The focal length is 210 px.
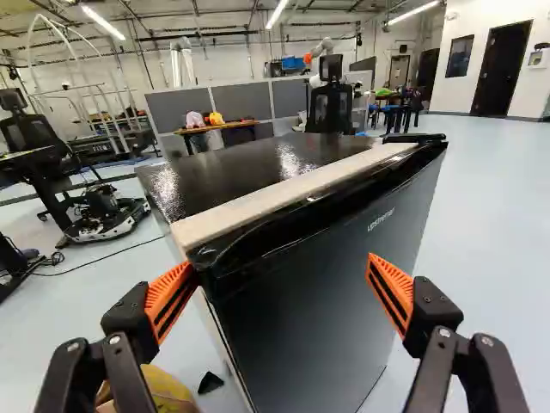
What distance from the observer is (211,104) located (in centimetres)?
252.5

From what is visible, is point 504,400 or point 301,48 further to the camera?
point 301,48

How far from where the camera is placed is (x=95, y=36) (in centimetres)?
429.9

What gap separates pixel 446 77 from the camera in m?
5.669

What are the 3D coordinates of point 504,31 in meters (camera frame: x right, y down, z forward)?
(4.937, -4.113, 4.216)

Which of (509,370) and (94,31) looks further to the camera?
(94,31)

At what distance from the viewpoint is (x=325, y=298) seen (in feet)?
0.801

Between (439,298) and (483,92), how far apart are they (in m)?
7.604

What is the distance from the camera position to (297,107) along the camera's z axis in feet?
10.008

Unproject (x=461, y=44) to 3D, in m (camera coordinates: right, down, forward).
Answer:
(4.630, -4.471, 5.117)

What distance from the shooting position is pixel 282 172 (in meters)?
0.281

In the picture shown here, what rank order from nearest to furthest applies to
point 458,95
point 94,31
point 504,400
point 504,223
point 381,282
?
point 504,400 < point 381,282 < point 504,223 < point 94,31 < point 458,95

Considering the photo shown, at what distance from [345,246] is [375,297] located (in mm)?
198

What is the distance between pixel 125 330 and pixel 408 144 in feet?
1.461

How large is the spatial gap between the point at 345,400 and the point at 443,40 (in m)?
8.490

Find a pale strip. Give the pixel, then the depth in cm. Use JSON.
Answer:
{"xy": [284, 192], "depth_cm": 21.8}

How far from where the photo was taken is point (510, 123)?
4.452 metres

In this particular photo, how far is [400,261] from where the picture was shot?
0.399 m
